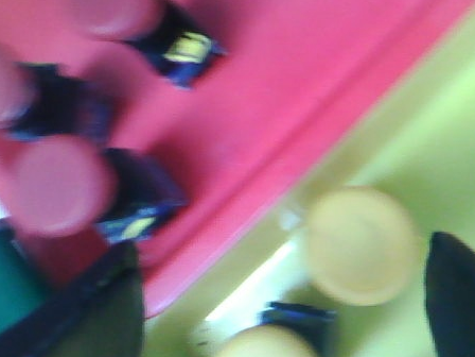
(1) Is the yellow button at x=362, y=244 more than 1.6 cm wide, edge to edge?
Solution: Yes
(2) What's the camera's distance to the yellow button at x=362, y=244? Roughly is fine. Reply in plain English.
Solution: From where the picture was taken, the yellow button at x=362, y=244 is about 17 cm away.
